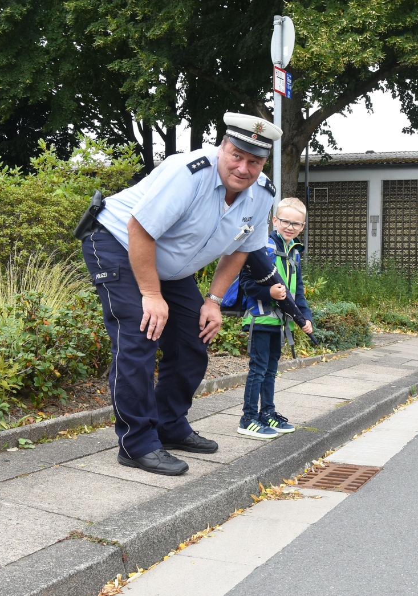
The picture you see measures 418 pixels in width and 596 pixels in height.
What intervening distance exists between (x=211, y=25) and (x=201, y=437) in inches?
686

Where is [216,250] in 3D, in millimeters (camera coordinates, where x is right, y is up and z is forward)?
(41, 259, 4210)

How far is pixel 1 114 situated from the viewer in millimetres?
20355

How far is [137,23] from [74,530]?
17.2m

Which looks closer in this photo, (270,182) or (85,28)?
(270,182)

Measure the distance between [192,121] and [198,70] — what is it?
254 cm

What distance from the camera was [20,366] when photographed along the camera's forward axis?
17.0ft

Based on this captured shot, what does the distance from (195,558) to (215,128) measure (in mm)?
21302

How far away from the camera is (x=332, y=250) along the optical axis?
22.8 meters

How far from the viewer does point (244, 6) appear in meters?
20.9

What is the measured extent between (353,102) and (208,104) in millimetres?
4540

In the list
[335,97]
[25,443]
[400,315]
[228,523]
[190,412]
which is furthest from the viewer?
[335,97]

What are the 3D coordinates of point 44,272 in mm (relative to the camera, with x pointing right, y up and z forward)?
(-1544, 239, 7194)

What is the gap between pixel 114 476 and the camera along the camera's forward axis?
412cm

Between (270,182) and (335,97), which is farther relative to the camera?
(335,97)

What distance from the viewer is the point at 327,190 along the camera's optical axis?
23.0 meters

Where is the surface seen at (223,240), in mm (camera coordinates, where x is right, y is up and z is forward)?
(78, 314, 4186)

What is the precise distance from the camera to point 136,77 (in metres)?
18.8

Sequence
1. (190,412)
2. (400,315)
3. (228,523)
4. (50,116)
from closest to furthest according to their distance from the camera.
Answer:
1. (228,523)
2. (190,412)
3. (400,315)
4. (50,116)

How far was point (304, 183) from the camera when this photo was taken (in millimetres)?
23333

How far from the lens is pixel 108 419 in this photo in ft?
17.6

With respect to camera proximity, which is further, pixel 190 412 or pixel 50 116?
pixel 50 116

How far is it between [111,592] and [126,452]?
4.08ft
